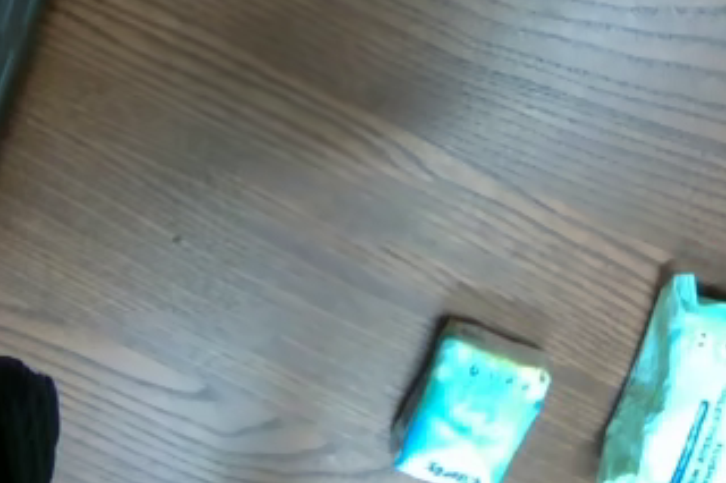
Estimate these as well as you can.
### Tell me how far into the scene the small teal packet @ column 477, row 397 sits, measured from the camera. Answer in millimetres. Just the number.
337

### Is the small teal packet @ column 477, row 397 more than 20 millimetres wide, edge to edge? Yes or no?
yes

### how long the small teal packet @ column 477, row 397 is? Answer in millimetres. Just the number.
76

